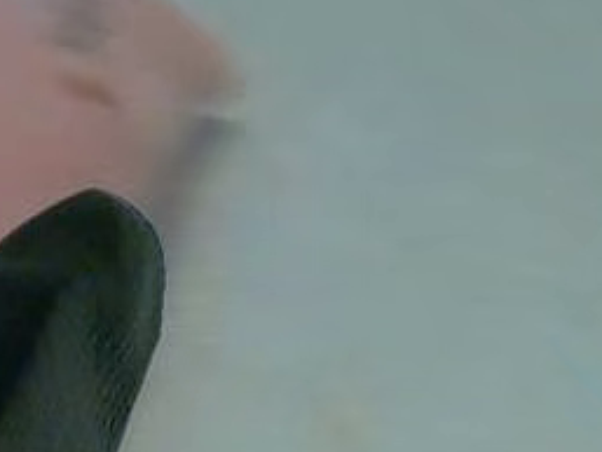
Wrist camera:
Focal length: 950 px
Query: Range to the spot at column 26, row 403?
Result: 0.071 metres
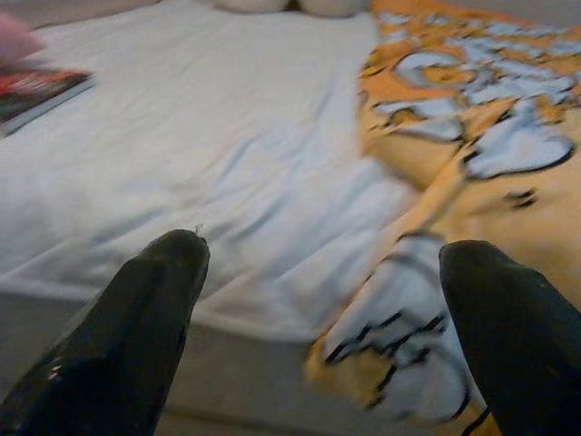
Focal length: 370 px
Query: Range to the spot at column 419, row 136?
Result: 0.366 metres
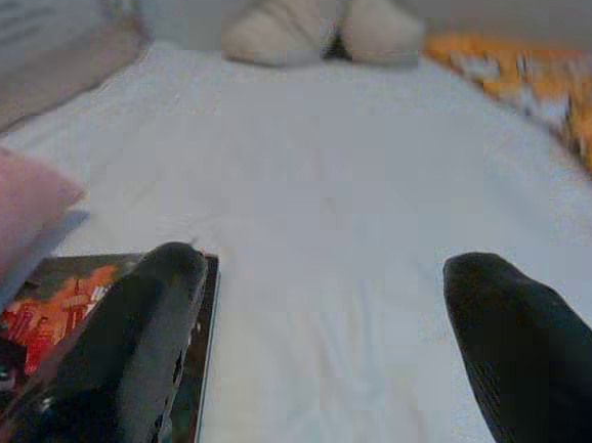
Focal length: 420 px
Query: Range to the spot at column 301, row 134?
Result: 0.609 metres
